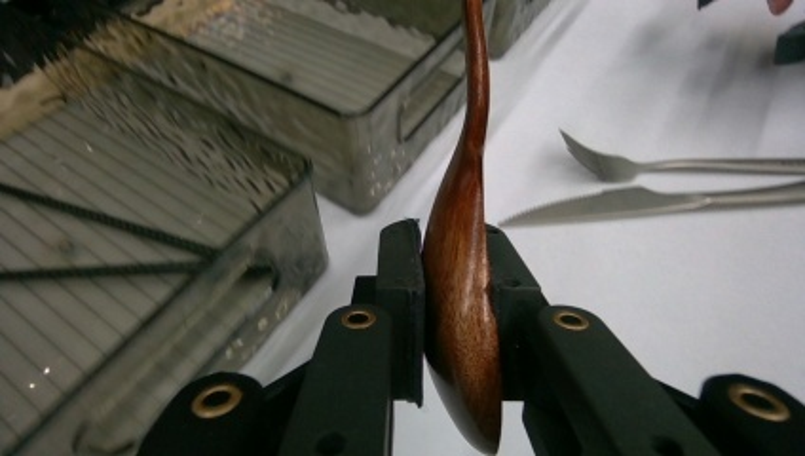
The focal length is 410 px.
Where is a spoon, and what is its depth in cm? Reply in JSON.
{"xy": [462, 265], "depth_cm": 8.1}
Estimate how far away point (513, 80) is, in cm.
31.8
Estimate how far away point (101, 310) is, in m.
0.209
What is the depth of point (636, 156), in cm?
27.5
